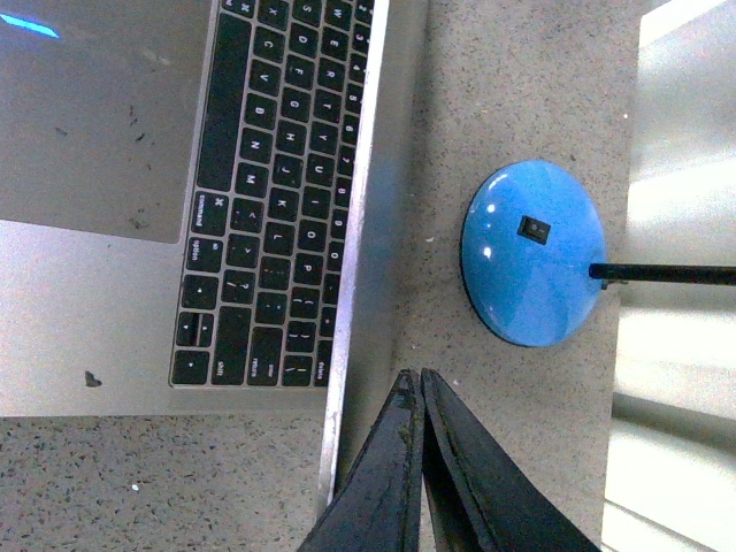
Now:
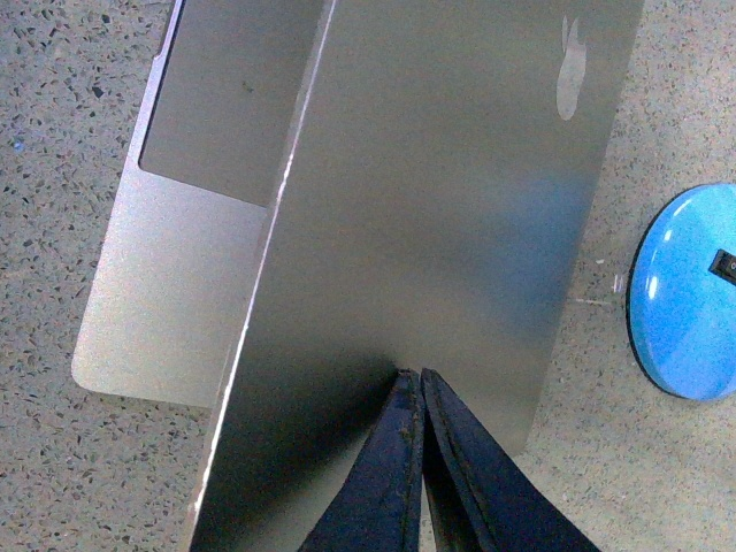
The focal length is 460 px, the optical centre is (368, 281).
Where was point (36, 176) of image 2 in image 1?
out of view
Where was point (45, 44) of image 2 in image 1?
out of view
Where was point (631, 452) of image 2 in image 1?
[492, 401]
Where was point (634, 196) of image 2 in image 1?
[451, 180]
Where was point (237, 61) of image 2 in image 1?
[45, 110]
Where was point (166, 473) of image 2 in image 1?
[33, 483]
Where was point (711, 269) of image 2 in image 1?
[519, 233]
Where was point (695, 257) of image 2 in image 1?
[508, 224]
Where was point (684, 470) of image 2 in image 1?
[545, 410]
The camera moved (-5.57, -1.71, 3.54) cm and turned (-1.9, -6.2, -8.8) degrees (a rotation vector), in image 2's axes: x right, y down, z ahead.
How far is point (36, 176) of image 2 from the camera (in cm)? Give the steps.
Match in image 1: out of view, so can't triangulate
Estimated depth ≈ 15.7 cm
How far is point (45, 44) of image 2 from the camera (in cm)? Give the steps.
Match in image 1: out of view, so can't triangulate
Estimated depth ≈ 15.5 cm
